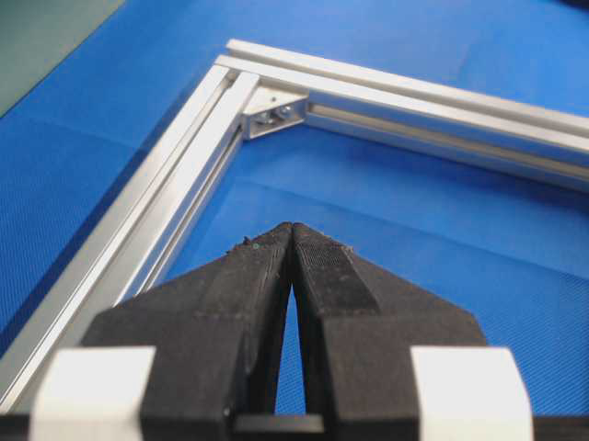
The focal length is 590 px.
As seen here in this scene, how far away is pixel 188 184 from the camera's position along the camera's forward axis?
26.5 centimetres

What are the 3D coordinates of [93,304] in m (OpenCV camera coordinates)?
(-0.072, 0.033, 0.222)

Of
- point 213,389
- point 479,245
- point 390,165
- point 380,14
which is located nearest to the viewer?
point 213,389

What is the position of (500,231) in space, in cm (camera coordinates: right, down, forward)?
(10.9, 0.7, 29.3)

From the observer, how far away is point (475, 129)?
1.001 ft

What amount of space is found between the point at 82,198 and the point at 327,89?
140mm

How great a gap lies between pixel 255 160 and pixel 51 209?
0.106 meters

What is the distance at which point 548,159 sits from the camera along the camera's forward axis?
312mm

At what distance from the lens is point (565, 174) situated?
308mm

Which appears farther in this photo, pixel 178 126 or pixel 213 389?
pixel 178 126

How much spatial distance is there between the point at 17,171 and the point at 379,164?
0.191 metres

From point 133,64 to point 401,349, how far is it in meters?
0.341

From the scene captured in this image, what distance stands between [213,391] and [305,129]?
0.285 meters

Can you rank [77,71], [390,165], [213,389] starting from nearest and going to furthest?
[213,389] < [390,165] < [77,71]

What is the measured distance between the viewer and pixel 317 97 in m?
0.324

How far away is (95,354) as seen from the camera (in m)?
0.066

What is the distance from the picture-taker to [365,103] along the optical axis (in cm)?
31.4

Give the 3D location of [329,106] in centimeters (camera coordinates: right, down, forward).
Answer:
(2.5, -6.2, 32.8)

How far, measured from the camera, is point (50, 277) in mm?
259

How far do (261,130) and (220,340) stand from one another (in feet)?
0.856

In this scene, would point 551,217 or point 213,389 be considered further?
point 551,217

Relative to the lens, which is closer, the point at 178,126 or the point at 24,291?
the point at 24,291

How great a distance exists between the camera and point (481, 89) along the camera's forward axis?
1.221ft
